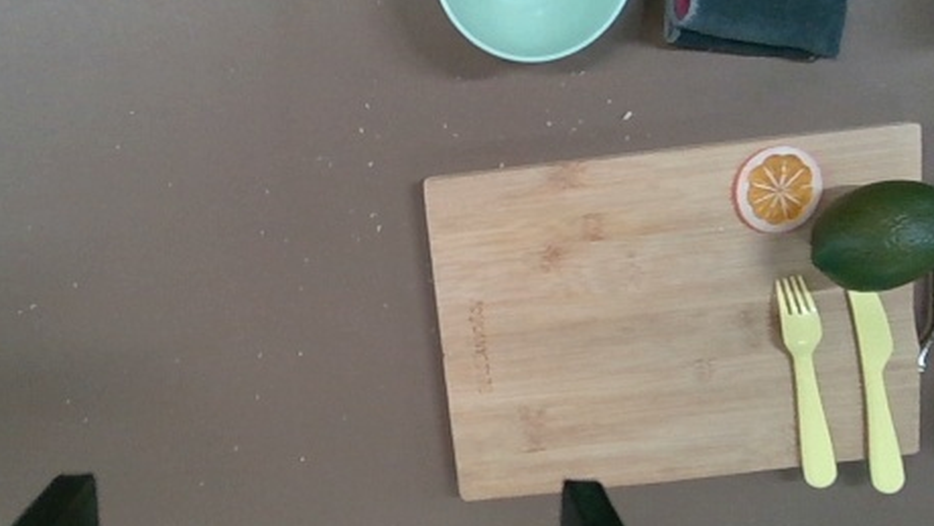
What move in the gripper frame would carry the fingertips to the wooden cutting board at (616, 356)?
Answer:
0.173 metres right, 0.085 metres down, 0.374 metres forward.
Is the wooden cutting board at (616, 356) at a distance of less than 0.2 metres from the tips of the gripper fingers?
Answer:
Nope.
